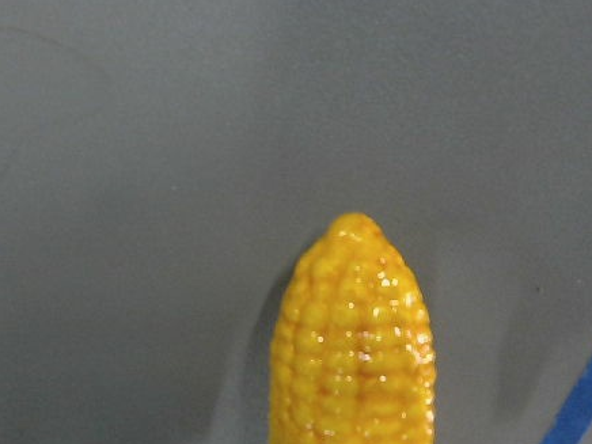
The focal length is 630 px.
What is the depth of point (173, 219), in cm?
16.2
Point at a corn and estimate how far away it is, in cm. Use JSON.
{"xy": [352, 383], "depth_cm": 13.5}
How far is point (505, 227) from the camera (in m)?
0.17
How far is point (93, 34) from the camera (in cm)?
15.2
